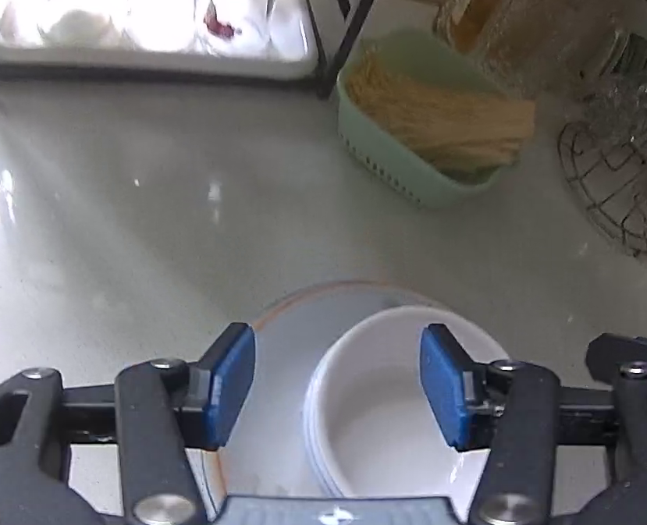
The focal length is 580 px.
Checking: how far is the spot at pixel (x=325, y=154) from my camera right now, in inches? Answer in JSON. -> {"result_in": 18.1}
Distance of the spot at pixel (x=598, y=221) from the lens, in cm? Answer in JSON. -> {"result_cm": 53.1}
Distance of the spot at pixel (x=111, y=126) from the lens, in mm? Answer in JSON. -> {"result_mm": 407}
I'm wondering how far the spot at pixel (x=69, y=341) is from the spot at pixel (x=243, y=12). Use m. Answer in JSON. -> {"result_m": 0.297}
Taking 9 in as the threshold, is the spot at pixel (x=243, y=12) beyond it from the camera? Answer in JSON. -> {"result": true}
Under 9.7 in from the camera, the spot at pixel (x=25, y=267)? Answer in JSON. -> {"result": false}
